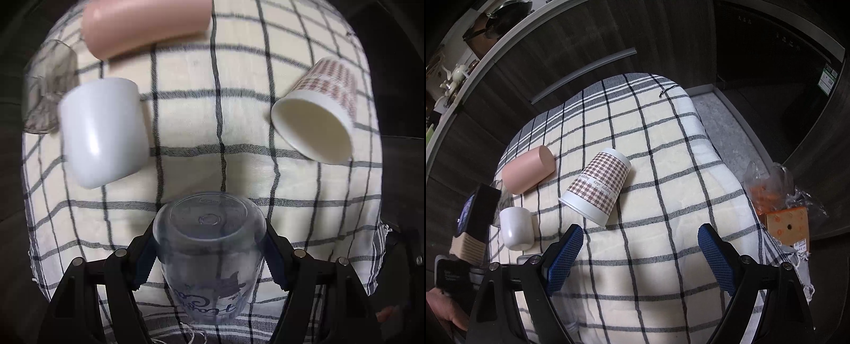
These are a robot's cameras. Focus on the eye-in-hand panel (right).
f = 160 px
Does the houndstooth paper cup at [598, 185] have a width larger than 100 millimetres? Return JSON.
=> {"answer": false}
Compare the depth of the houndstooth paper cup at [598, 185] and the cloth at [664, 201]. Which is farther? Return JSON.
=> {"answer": "cloth"}
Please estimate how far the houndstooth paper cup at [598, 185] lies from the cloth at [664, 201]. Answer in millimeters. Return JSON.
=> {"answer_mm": 88}
